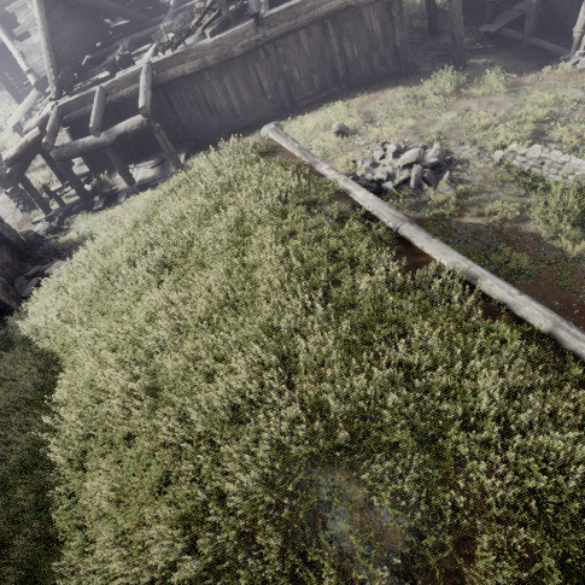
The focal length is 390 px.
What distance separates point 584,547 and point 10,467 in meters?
5.37

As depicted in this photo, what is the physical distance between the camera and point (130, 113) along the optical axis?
1725cm

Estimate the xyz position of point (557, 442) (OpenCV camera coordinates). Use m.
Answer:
(1.90, 1.08, 2.64)

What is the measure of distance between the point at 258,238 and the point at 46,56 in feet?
60.9

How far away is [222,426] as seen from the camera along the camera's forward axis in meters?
3.48

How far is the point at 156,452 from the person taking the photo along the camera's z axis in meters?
3.48

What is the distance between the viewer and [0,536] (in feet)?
12.5

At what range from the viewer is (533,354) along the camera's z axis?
339 centimetres

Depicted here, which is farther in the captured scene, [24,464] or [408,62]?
[408,62]

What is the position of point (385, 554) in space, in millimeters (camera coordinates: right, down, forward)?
(656, 1850, 2564)

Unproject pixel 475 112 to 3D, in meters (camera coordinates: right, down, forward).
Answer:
(6.19, -5.99, 13.42)

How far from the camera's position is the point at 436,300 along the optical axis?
13.0ft

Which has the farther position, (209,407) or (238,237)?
(238,237)

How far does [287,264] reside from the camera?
4.43 metres

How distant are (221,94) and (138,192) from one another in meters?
5.35

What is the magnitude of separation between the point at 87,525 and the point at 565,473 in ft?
13.0

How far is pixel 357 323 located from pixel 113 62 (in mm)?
18032

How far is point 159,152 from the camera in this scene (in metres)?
18.1

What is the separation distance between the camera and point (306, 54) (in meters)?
15.7

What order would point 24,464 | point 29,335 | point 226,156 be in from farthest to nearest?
point 226,156 > point 29,335 > point 24,464

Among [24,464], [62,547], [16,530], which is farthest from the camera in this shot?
[24,464]

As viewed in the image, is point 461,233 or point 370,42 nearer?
point 461,233

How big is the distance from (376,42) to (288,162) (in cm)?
1184
